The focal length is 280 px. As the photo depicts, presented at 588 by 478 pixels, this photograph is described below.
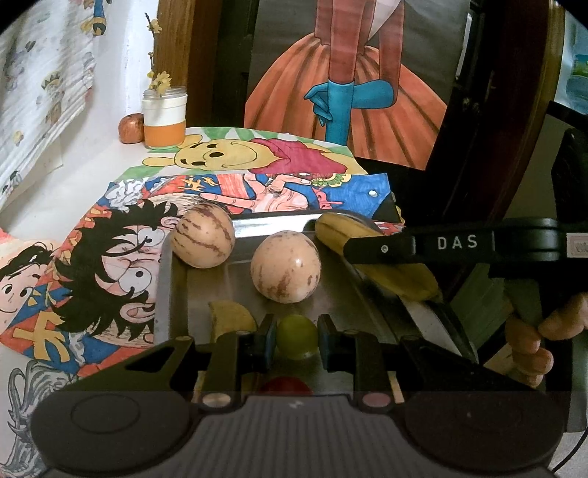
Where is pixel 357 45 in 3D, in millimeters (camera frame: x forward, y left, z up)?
(554, -160, 554)

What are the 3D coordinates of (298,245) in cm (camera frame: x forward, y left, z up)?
(18.2, -0.1, 0.6)

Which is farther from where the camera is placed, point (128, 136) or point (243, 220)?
point (128, 136)

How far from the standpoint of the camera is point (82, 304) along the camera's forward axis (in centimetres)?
16.0

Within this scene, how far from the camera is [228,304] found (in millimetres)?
165

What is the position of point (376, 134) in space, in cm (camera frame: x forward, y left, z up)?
(72.6, -23.7, 35.7)

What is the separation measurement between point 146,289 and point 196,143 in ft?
1.15

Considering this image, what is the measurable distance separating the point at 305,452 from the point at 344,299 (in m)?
0.17

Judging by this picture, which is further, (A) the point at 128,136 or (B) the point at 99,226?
(A) the point at 128,136

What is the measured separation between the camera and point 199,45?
42.5cm

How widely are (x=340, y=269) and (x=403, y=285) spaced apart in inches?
2.55

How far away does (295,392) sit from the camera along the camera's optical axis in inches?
4.92

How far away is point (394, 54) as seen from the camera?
56.5cm

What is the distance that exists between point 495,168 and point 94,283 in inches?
35.71

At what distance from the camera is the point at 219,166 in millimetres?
371

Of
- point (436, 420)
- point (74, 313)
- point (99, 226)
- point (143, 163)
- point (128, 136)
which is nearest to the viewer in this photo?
point (436, 420)

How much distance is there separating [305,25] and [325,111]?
0.853 ft

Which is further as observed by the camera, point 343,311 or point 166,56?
point 166,56

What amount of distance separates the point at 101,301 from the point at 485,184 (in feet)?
2.98

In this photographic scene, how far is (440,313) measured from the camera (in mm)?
185

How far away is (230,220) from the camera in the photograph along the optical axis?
0.21 m

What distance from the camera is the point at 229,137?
1.521 ft

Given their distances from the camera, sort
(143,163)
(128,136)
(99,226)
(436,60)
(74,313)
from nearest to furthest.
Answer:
(74,313) < (99,226) < (143,163) < (128,136) < (436,60)
